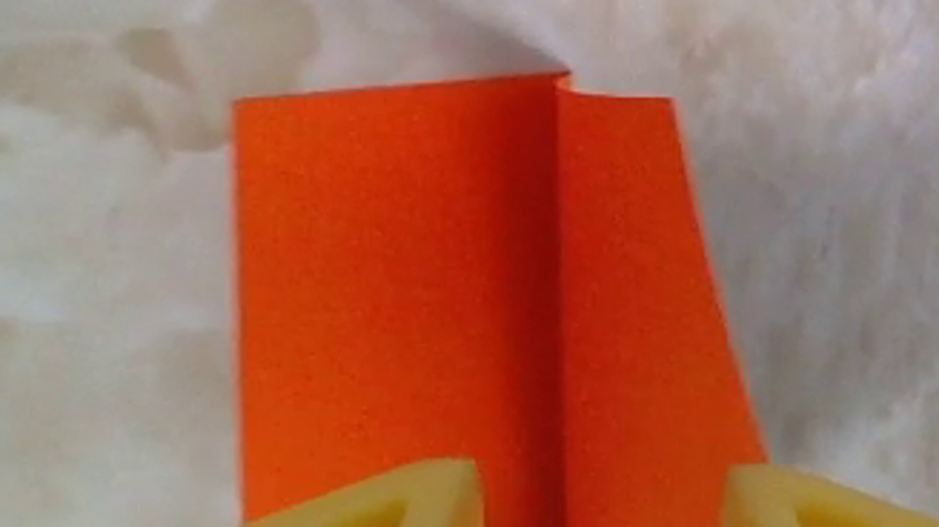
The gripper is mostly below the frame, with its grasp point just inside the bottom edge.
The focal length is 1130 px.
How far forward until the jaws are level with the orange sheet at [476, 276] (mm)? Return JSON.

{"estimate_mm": 133}

